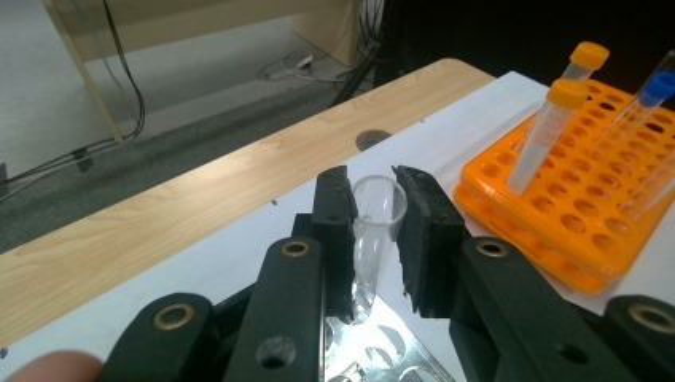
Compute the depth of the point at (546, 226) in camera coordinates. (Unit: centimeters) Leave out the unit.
23.8
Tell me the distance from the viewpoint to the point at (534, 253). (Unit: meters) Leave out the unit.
0.258
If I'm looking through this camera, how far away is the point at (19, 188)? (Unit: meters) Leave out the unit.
1.199
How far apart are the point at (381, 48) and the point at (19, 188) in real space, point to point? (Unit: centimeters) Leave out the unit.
141.5
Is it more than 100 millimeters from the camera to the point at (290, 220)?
yes
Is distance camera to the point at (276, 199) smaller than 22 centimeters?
no
